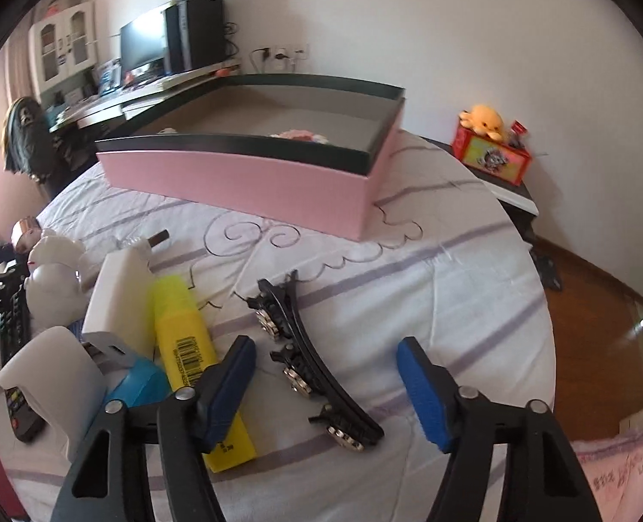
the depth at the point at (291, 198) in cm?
Roughly 15.8 cm
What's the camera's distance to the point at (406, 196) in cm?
Roughly 19.8 cm
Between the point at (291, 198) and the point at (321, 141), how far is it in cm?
Roughly 7.6 cm
